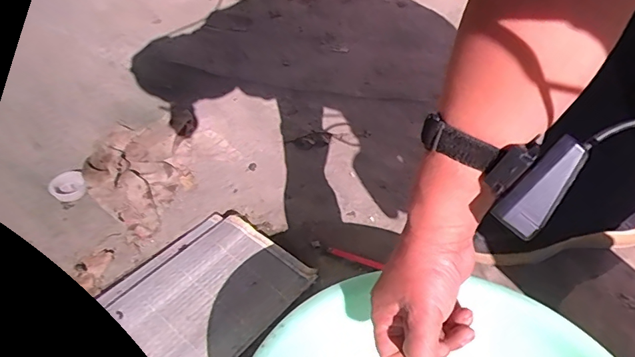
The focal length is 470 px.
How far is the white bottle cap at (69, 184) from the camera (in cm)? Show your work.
Edge pixels: (47, 186), (86, 186)
Real size ≈ 6.6 cm
Size in pixels = 86 − 47 = 39 px
Distance = focal length × real size ÷ size in pixels = 470 × 6.6 ÷ 39 = 79.5 cm
